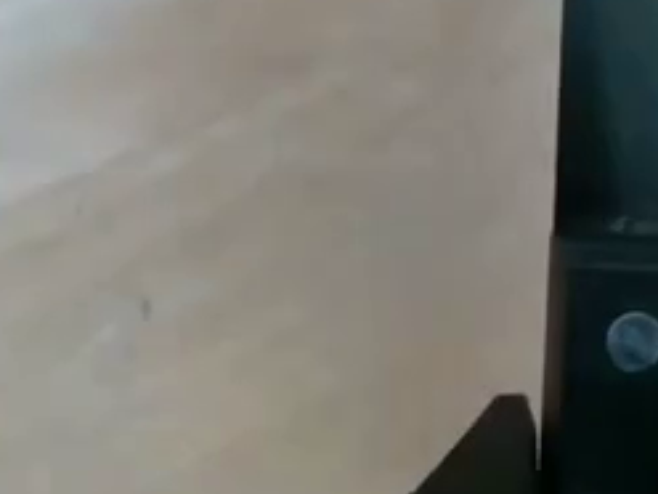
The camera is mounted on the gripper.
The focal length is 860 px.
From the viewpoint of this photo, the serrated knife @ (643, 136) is 82 mm away.
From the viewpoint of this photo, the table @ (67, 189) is 128 mm away.
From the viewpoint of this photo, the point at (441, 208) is 131 mm away.
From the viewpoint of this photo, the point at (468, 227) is 131 mm away.
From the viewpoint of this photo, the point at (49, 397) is 133 mm away.
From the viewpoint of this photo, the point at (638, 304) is 77 mm away.
